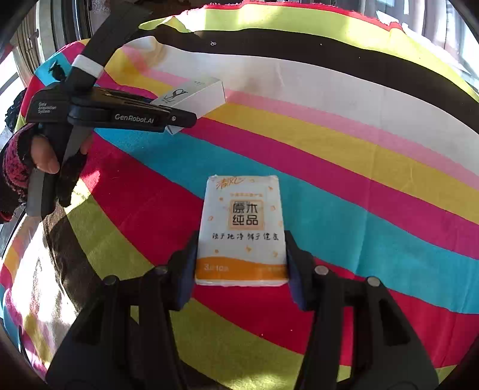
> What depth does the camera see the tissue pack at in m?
0.105
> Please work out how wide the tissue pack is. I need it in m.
0.050
